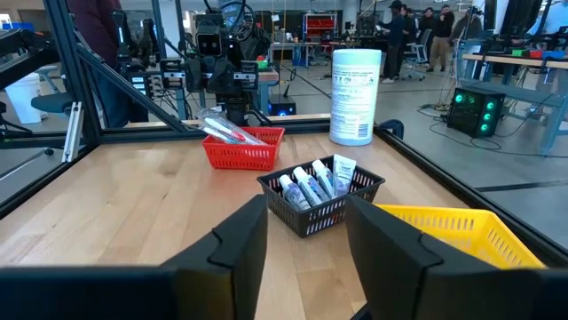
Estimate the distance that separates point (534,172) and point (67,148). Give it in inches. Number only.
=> 121.5
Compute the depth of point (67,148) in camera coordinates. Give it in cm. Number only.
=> 63.2
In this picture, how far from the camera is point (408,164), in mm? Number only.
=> 589
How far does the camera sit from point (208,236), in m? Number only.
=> 0.071
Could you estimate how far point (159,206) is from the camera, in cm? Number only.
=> 45.4
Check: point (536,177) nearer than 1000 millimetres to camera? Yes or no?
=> No
